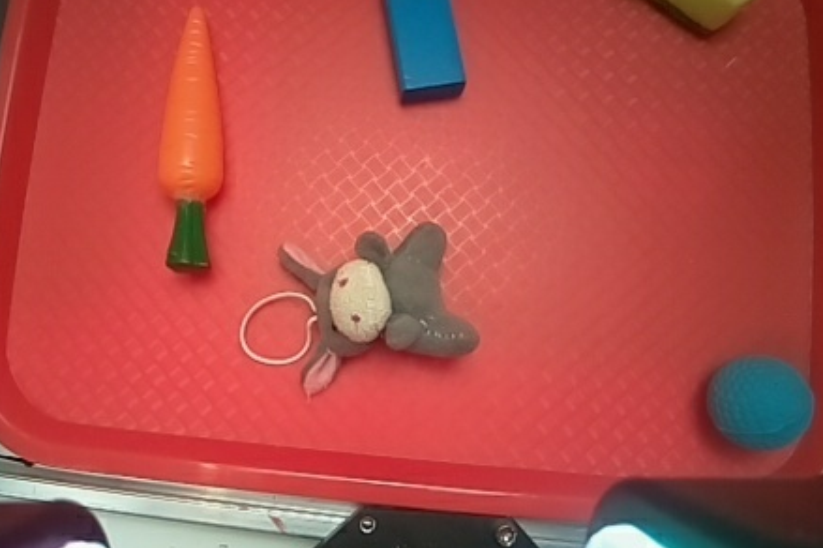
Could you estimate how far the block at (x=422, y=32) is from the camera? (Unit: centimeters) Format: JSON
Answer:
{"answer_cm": 28.2}
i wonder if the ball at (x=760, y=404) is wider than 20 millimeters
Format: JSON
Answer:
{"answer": true}
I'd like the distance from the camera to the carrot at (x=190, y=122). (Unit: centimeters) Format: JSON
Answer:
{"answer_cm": 27.2}
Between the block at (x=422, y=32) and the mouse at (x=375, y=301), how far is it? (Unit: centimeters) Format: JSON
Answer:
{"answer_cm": 13.4}
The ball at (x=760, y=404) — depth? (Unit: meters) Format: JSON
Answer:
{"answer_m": 0.244}
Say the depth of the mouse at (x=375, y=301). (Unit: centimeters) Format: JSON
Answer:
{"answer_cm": 24.1}
